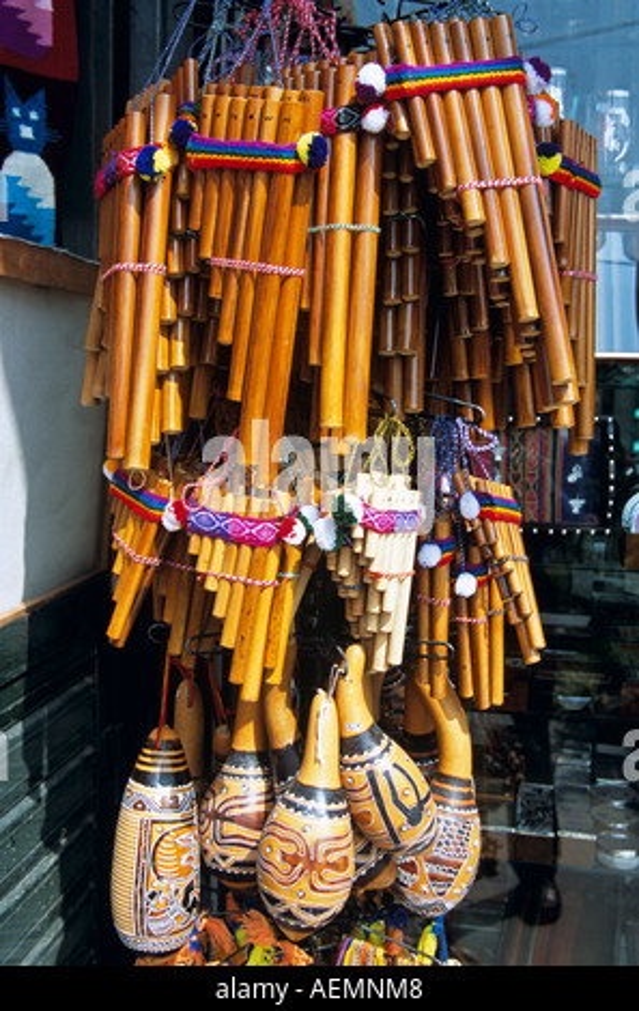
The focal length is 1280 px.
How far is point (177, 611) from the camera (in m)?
1.416
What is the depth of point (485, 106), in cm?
120.8
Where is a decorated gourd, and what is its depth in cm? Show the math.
Location: (310, 835)
Edges: (297, 938), (328, 693)
Apparent size = sqrt((328 - 297)^2 + (938 - 693)^2) = 247 px
Real size ≈ 25.3 cm
Depth = focal length * real size / apparent size = 1280 * 25.3 / 247 = 131.1 cm
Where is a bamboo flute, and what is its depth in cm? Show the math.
Location: (534, 222)
Edges: (500, 16), (564, 403)
Apparent size = sqrt((564 - 500)^2 + (403 - 16)^2) = 392 px
Real size ≈ 36.8 cm
Depth = focal length * real size / apparent size = 1280 * 36.8 / 392 = 120.2 cm
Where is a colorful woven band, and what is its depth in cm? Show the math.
Location: (450, 78)
Edges: (386, 84), (523, 69)
Apparent size = sqrt((523 - 386)^2 + (84 - 69)^2) = 138 px
Real size ≈ 13.0 cm
Depth = focal length * real size / apparent size = 1280 * 13.0 / 138 = 120.6 cm
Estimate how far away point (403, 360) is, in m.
1.366
